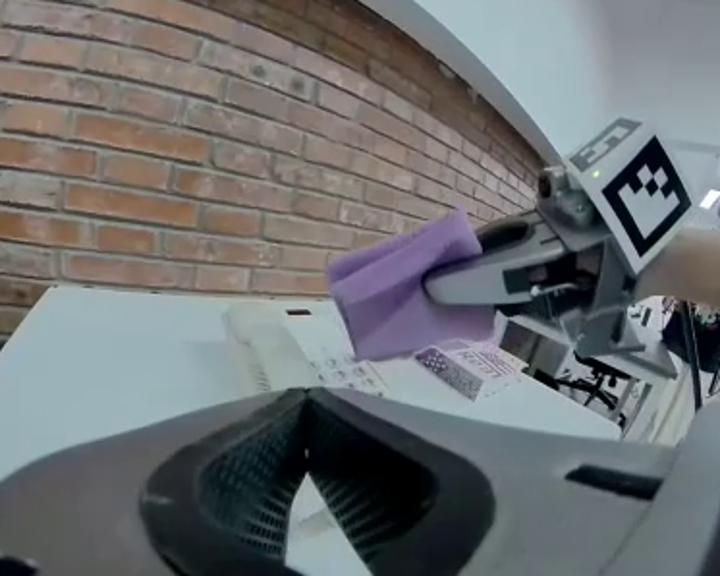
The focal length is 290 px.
I want to know how far the spot at pixel column 109, row 118 is from the camera.
=> Around 30.7 centimeters.
Find the distance between the spot at pixel column 55, row 57 and the camera.
=> Around 20.9 centimeters.
Depth reading at the spot at pixel column 481, row 271?
=> Around 20.1 centimeters.
The spot at pixel column 450, row 397 from the spot at pixel column 315, row 416, distance?
=> Around 37.6 centimeters.
Which is more close to camera, the spot at pixel column 443, row 86 or the spot at pixel column 450, row 397?
=> The spot at pixel column 450, row 397.
The spot at pixel column 423, row 244 or the spot at pixel column 315, row 416: which one is farther away from the camera?
=> The spot at pixel column 423, row 244.
Quick check: how far is the spot at pixel column 481, row 271 from the spot at pixel column 443, row 86?
=> Around 80.2 centimeters.
